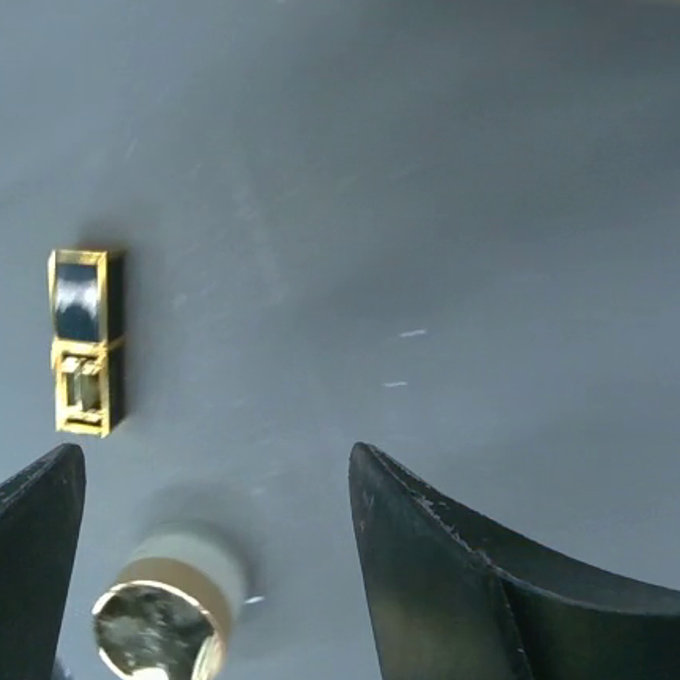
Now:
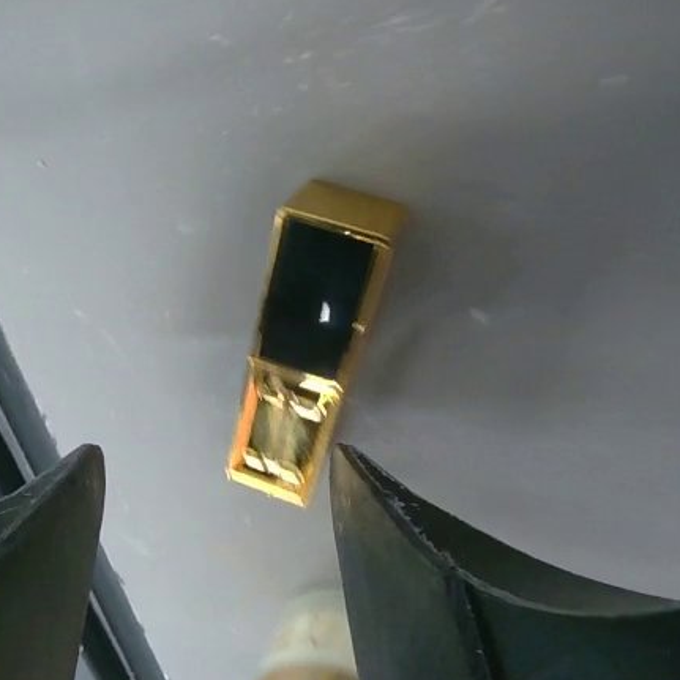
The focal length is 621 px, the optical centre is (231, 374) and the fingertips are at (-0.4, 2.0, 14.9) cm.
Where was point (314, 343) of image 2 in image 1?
[82, 326]
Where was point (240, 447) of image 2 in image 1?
[64, 407]
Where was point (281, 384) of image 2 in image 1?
[73, 356]
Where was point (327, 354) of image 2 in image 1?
[90, 331]
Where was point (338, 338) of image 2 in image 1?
[93, 320]
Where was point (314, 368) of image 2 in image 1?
[86, 341]
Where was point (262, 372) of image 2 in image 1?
[62, 353]
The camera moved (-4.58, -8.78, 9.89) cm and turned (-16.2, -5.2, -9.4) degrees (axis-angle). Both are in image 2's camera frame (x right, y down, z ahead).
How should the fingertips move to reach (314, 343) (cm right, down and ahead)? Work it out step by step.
In image 1: (82, 326)
Lens distortion: small
With the camera's turn undone = (82, 326) rotated by (16.2, 5.2, 9.4) degrees = (158, 122)
Parallax in y = 122 - 343 = -221 px
Pixels from centre = 122 - 374 = -252 px
Depth = (focal length * move down - pixels from centre * move ahead) / parallax = (621 * (-8.78) - (-252) * 9.89) / (-221) = (-5452.38 - (-2492.28)) / (-221) = -2960.1 / (-221) = 13.4 cm
Right of the camera = (x - centre x) * depth / focal length = (314 - 231) * 13.4 / 621 = 1.8 cm
Down from the camera = (y - centre y) * depth / focal length = (343 - 374) * 13.4 / 621 = -0.7 cm
Offset = (right, down, depth) - fingertips = (1.8, -0.7, 13.4) - (-0.4, 2.0, 14.9) = (2.2, -2.7, -1.5) cm
If I closed now, would that point be between the fingertips? no
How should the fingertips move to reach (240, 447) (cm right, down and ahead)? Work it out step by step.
In image 1: (64, 407)
Lens distortion: small
With the camera's turn undone = (64, 407) rotated by (16.2, 5.2, 9.4) degrees = (130, 207)
Parallax in y = 207 - 447 = -240 px
Pixels from centre = 207 - 374 = -167 px
Depth = (focal length * move down - pixels from centre * move ahead) / parallax = (621 * (-8.78) - (-167) * 9.89) / (-240) = (-5452.38 - (-1651.63)) / (-240) = -3800.75 / (-240) = 15.8 cm
Right of the camera = (x - centre x) * depth / focal length = (240 - 231) * 15.8 / 621 = 0.2 cm
Down from the camera = (y - centre y) * depth / focal length = (447 - 374) * 15.8 / 621 = 1.9 cm
Offset = (right, down, depth) - fingertips = (0.2, 1.9, 15.8) - (-0.4, 2.0, 14.9) = (0.6, -0.1, 0.9) cm
If I closed now, would that point be between the fingertips? maybe
